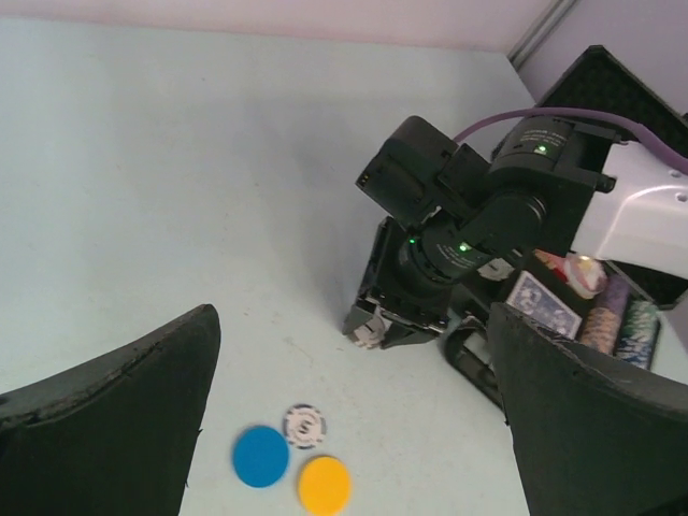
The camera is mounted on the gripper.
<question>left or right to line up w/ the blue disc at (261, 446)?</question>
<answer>Left.</answer>
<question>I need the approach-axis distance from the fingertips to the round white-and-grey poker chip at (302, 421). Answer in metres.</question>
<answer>0.078 m.</answer>
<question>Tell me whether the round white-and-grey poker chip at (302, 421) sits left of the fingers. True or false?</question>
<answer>True.</answer>
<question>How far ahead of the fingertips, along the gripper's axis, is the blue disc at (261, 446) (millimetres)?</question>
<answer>51 mm.</answer>
